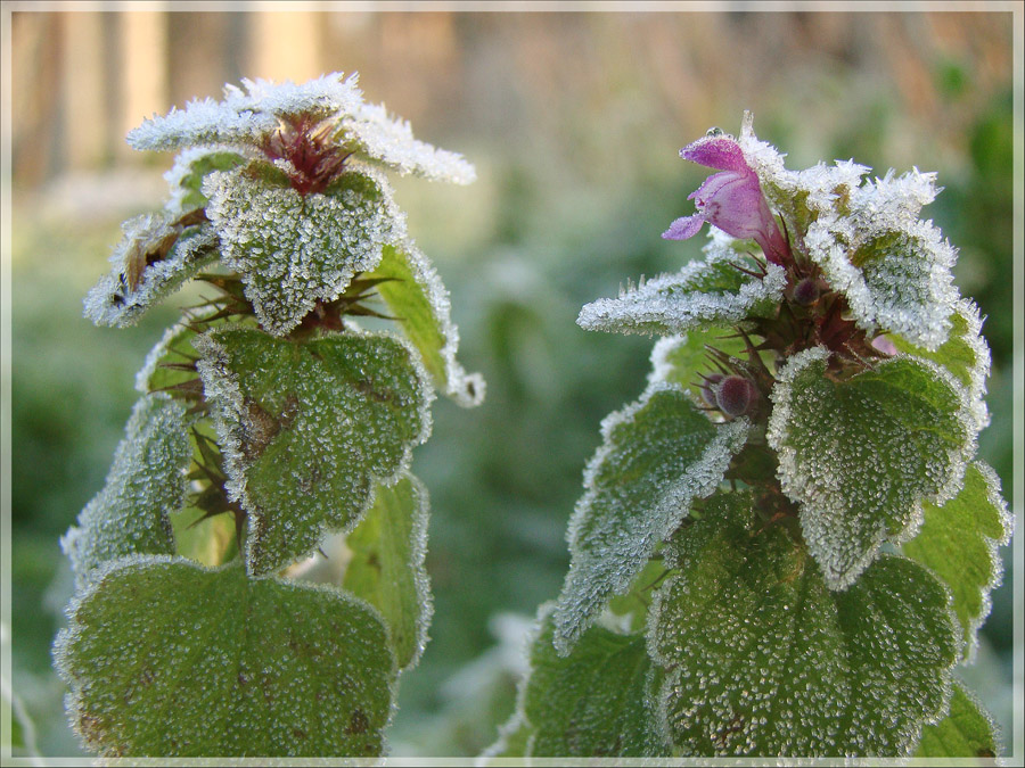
Query: Depth to the pink flower, please. Report lengths in millimeters. Just the number.
Result: 80
